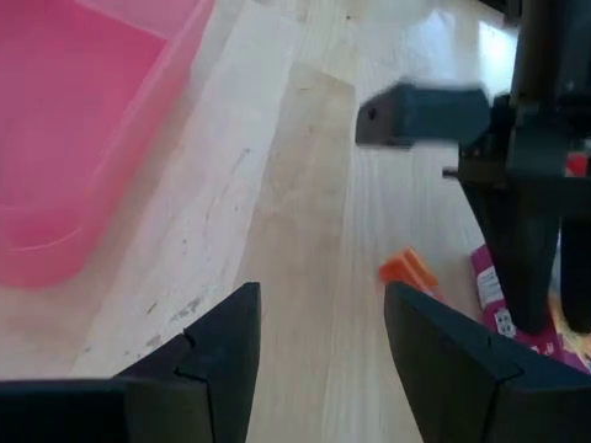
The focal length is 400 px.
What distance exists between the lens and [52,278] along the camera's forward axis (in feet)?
0.457

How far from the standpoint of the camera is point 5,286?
138 millimetres

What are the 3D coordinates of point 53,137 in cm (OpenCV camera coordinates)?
(-10.9, -3.8, 17.6)

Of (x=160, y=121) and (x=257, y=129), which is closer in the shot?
(x=160, y=121)

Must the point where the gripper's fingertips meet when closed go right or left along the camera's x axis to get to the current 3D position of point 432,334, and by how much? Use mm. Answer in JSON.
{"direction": "right", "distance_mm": 20}

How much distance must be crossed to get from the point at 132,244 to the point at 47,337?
0.046m

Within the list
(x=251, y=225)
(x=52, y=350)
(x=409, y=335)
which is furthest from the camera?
(x=251, y=225)

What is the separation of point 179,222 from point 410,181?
0.491 feet

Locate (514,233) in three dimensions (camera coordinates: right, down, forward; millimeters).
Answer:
(89, 5, 164)

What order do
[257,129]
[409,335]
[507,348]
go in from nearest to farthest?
[507,348] < [409,335] < [257,129]

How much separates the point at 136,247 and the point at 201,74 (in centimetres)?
12.2

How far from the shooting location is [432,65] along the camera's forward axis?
0.352m

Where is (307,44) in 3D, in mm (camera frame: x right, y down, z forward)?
(8, -130, 295)

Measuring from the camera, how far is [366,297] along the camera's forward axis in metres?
0.195

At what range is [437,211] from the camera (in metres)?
0.251

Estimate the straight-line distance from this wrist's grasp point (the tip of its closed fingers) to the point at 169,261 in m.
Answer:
0.082

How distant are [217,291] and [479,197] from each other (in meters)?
0.120

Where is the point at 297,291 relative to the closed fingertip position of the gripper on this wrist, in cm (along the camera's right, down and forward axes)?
(-0.6, 1.2, 7.3)

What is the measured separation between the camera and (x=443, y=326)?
3.02 inches

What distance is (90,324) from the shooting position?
142 mm

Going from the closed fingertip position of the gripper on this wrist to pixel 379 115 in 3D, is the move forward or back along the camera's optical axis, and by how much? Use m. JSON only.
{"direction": "forward", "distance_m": 0.033}

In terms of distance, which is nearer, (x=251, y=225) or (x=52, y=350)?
(x=52, y=350)

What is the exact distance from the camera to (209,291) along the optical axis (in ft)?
0.545

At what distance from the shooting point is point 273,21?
11.61 inches

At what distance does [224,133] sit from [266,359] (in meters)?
0.122

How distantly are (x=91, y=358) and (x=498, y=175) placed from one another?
0.164 meters

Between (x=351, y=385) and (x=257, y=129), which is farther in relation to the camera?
(x=257, y=129)
